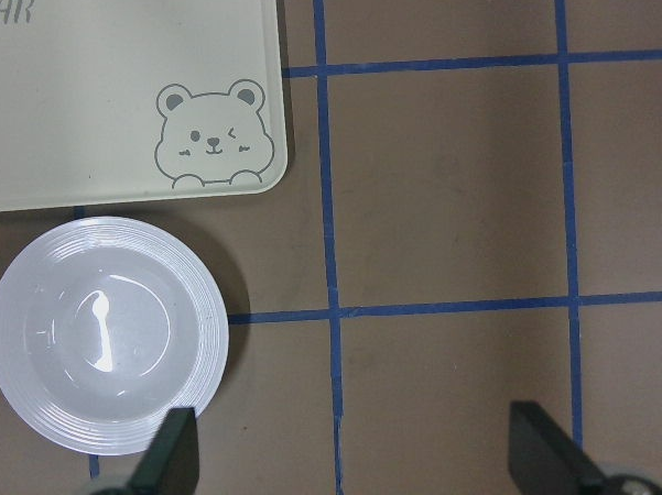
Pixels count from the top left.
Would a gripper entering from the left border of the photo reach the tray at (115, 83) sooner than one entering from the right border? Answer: yes
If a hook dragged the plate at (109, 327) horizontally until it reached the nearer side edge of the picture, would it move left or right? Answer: left
